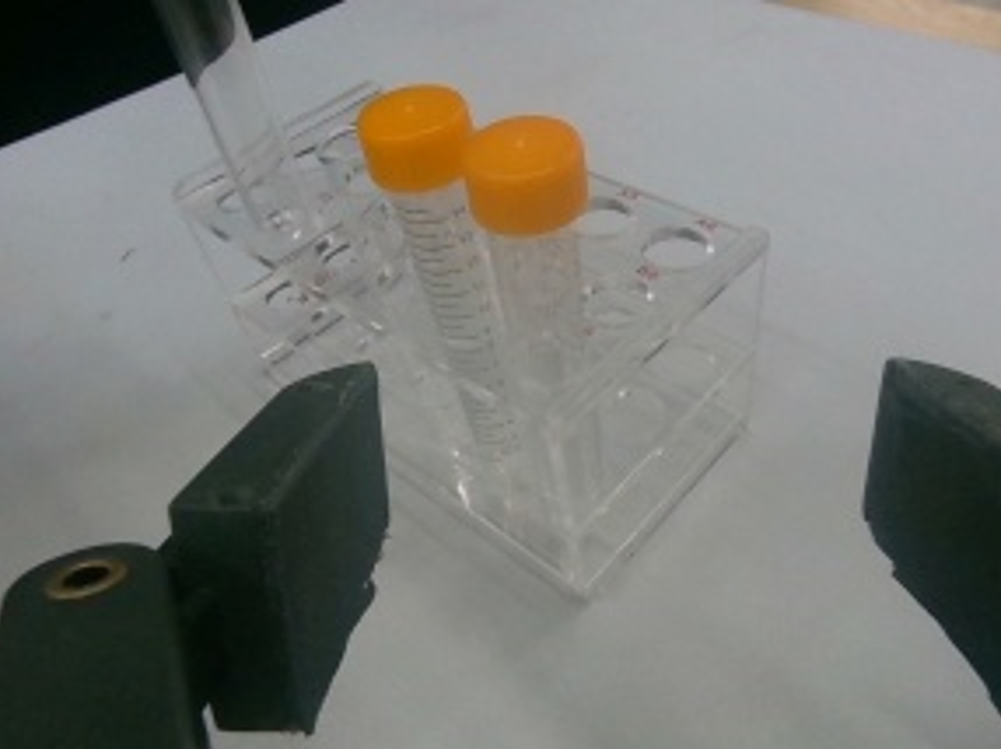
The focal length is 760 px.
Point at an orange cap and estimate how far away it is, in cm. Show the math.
Pixel: (526, 152)
Endpoints: (467, 176), (586, 176)
Span in the image = 586 - 467 = 119 px
Real span ≈ 2.0 cm
Depth = focal length · real span / span in the image = 760 · 2.0 / 119 = 12.8 cm
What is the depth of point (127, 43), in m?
0.65
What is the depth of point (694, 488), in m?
0.23
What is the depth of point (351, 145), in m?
0.24
